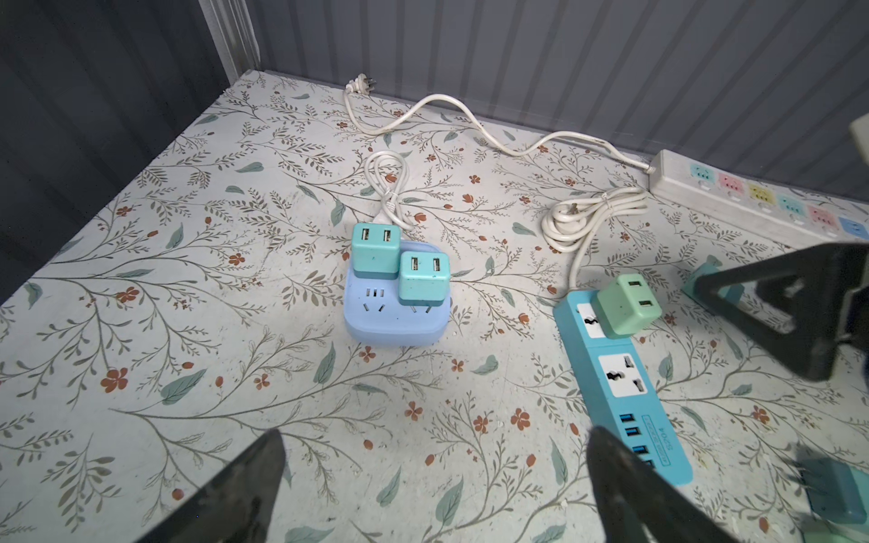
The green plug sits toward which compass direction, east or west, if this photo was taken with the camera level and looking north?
east
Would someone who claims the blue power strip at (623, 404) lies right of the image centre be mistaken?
no
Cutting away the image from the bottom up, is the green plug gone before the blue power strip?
no
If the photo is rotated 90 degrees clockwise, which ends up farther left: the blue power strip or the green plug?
the blue power strip
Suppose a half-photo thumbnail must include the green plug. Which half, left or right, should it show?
right
